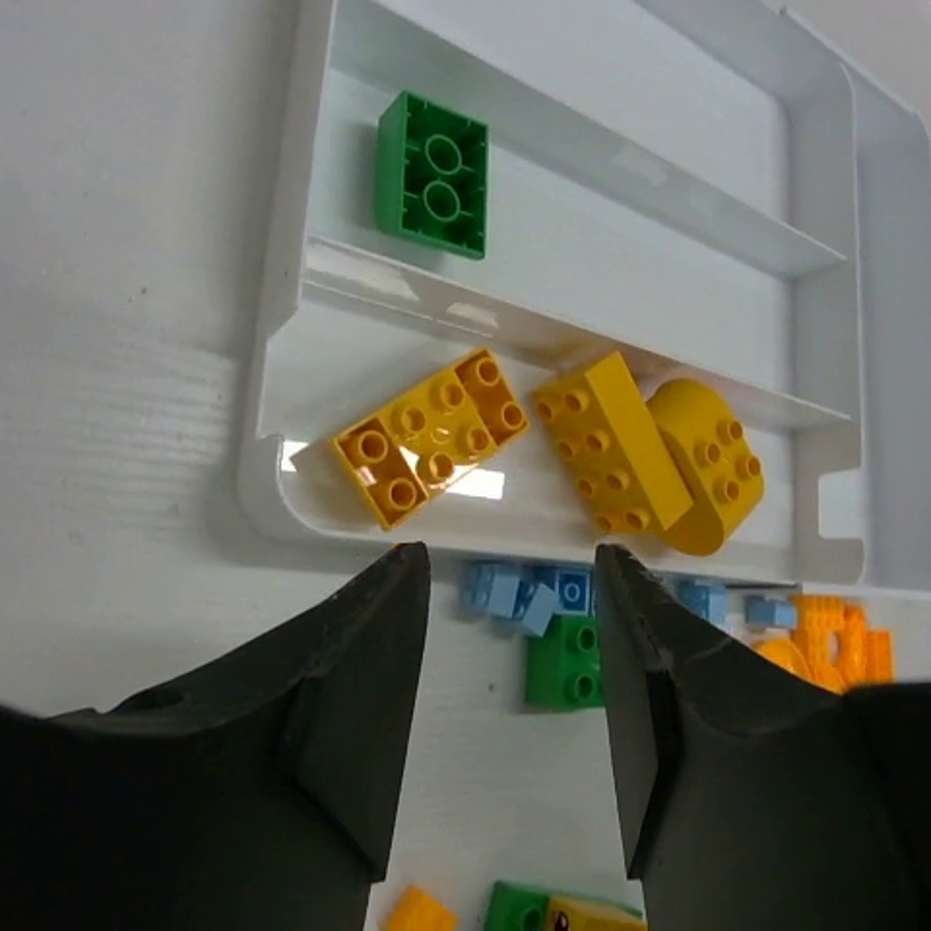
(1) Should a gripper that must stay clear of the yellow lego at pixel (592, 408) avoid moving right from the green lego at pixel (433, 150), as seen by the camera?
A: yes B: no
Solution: A
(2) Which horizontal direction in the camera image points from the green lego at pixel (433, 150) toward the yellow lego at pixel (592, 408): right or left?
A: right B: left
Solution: A
